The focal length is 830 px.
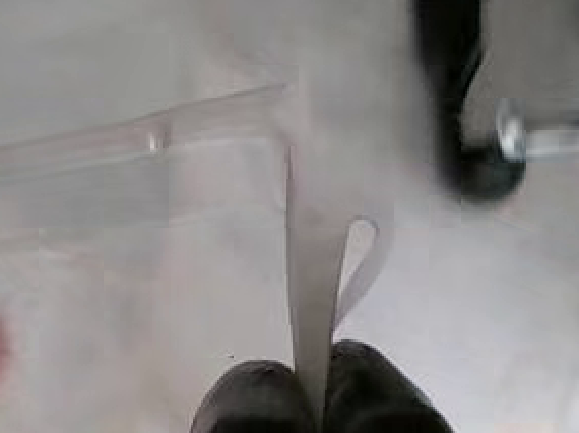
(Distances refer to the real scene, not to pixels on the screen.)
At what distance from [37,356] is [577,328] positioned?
42.7cm

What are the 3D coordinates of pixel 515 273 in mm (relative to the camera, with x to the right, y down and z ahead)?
(165, 43, 610)

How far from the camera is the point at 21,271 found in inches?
25.33

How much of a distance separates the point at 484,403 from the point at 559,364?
0.06 m

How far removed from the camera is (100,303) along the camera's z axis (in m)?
0.65

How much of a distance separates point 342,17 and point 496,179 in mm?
156

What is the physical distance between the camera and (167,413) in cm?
65.8

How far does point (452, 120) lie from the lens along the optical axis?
59.3cm

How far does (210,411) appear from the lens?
7.9 centimetres

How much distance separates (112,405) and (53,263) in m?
0.13

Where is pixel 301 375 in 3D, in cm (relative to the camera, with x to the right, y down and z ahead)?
(0.1, 1.8, 9.0)

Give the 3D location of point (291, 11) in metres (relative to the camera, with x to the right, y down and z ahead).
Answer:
(0.001, -0.140, 0.592)

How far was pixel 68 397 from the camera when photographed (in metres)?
0.67

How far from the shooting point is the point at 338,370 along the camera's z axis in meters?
0.09

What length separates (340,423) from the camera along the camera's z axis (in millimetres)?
77

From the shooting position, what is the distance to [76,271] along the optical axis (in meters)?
0.64

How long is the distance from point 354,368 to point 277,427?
0.02 metres

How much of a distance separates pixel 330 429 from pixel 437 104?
1.756 feet
